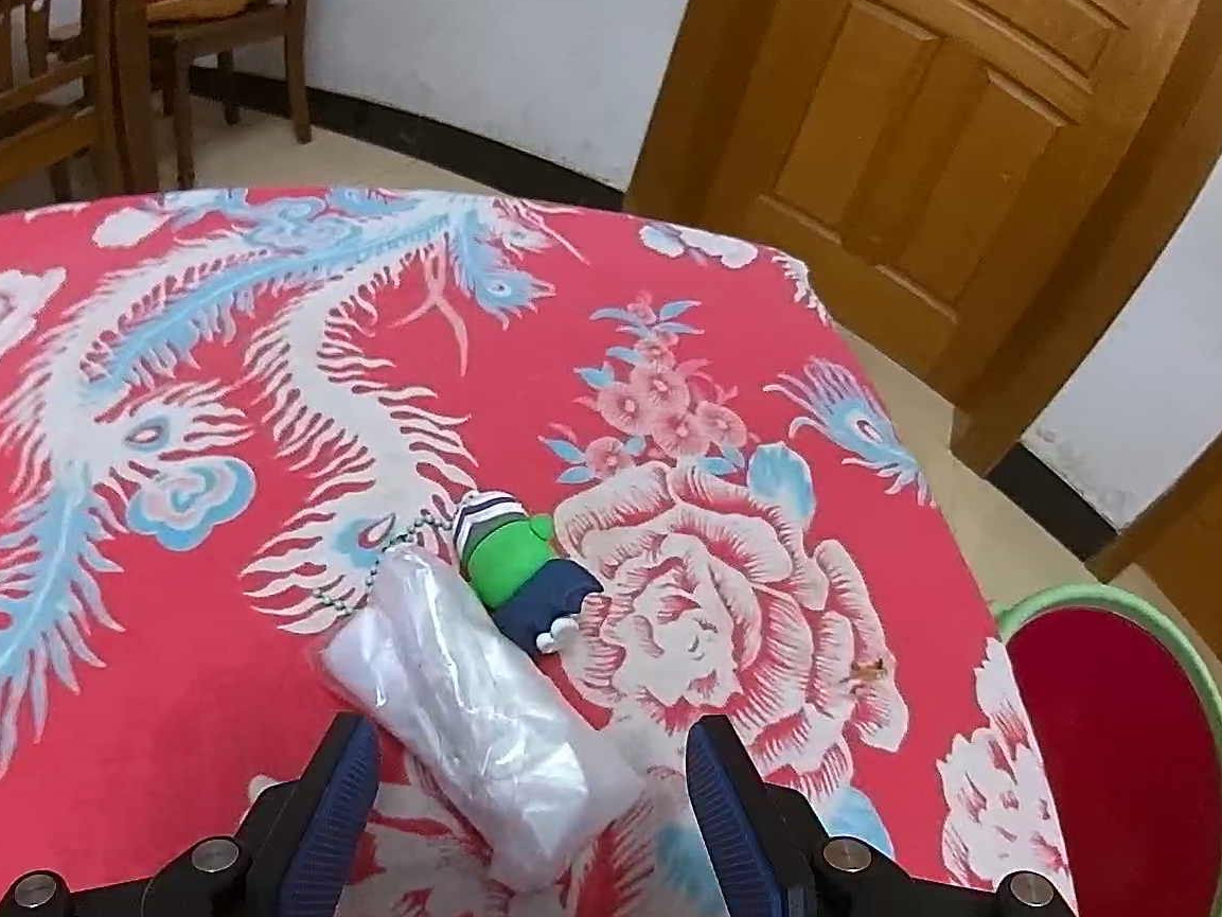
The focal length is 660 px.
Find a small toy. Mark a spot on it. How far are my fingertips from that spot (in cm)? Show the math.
Where the fingertips would meet: at (536, 727), depth ≈ 13.1 cm
Small toy: at (532, 589), depth ≈ 15.3 cm
Ahead = object depth − fingertip depth = 15.3 − 13.1 = 2.2 cm
Right of the fingertips ≈ -0.1 cm
Down from the fingertips ≈ -2.7 cm
Straight-line distance = √(ahead² + right² + down²) = √(2.2² + (-0.1)² + (-2.7)²) = 3.5 cm
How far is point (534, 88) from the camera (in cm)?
119.1
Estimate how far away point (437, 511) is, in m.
0.183
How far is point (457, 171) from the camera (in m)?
1.442
